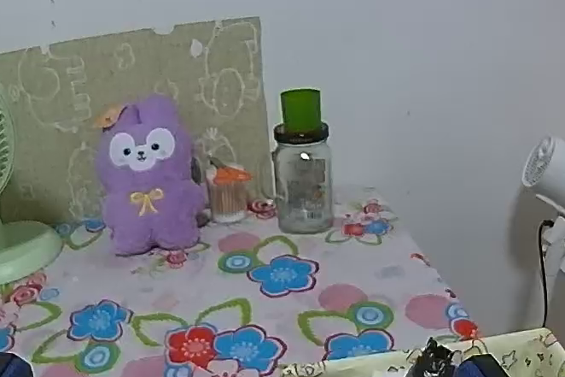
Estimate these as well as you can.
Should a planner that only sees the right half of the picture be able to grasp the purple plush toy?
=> No.
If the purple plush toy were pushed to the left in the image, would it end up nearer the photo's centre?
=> No.
